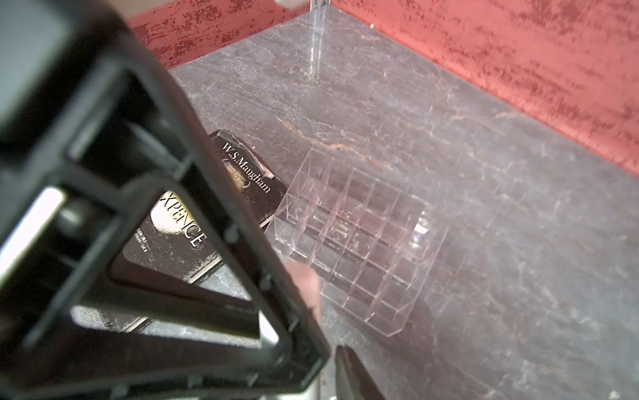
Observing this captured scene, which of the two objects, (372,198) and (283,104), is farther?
(283,104)

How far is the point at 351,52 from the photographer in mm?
527

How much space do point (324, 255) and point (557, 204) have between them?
298mm

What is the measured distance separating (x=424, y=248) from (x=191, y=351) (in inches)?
11.78

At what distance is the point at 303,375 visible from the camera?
2.90 inches

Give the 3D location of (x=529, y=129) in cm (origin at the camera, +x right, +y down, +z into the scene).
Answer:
(30.6, -9.6, 45.0)

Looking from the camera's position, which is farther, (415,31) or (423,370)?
(415,31)

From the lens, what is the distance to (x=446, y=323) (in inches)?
11.02

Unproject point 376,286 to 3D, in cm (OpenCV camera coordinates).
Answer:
(5.6, 8.4, 29.1)

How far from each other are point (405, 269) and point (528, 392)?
13.2 cm

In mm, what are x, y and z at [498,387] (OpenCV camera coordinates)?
(153, 153, 256)

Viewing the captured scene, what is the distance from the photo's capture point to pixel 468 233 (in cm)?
33.9

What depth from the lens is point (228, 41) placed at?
57.3 centimetres

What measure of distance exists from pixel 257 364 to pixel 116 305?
0.155 ft

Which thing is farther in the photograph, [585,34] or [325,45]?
[325,45]

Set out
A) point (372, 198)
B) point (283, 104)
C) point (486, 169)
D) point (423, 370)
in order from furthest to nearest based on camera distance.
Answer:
1. point (283, 104)
2. point (486, 169)
3. point (372, 198)
4. point (423, 370)

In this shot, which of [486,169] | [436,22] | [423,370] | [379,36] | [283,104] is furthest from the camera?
[379,36]

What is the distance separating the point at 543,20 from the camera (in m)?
0.431

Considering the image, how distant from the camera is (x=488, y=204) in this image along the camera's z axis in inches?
14.38

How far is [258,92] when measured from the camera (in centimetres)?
44.2

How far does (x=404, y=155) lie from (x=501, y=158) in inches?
5.25

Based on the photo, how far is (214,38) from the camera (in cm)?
54.5

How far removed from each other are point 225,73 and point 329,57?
0.619ft
